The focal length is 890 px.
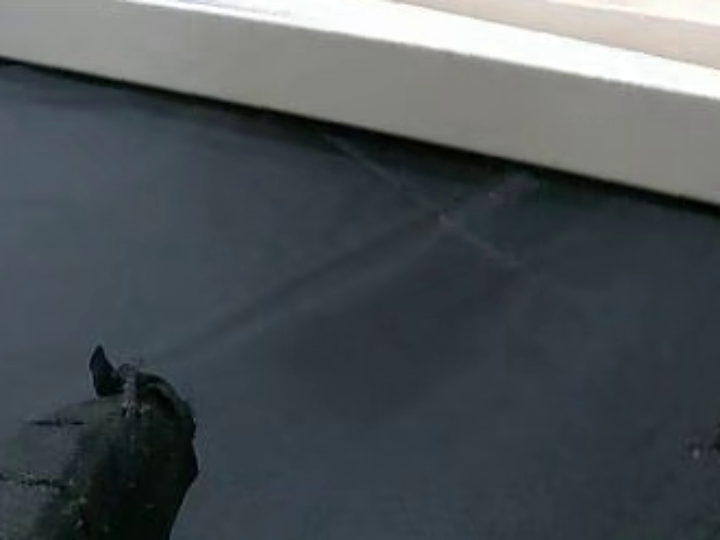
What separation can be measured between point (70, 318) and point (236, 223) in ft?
0.186

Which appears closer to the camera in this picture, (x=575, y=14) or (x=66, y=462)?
(x=66, y=462)

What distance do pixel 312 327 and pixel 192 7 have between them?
14.3cm

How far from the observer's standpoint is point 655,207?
26.1 cm

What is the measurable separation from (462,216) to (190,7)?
0.127 meters

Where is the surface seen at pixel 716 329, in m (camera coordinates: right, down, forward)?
(0.089, 0.015, 0.216)

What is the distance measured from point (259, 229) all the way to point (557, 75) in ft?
0.327

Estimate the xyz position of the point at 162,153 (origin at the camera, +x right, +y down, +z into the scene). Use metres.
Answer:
(-0.066, -0.039, 0.305)

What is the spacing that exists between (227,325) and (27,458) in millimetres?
152

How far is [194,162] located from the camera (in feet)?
0.984

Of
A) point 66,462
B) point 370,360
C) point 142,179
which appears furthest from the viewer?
point 142,179

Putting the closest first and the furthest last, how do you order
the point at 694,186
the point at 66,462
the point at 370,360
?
the point at 66,462, the point at 370,360, the point at 694,186

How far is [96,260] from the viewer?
0.855ft

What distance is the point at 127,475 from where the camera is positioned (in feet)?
0.285

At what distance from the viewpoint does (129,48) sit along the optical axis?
335 mm

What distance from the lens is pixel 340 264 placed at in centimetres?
25.0

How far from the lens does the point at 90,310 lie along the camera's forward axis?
0.796 feet

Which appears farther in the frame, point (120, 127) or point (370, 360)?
point (120, 127)

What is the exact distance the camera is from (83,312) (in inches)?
9.53

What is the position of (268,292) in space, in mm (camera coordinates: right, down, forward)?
(-24, 7, 243)

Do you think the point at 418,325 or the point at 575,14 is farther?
the point at 575,14

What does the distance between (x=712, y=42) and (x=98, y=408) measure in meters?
0.237

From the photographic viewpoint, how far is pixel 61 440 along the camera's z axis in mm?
84
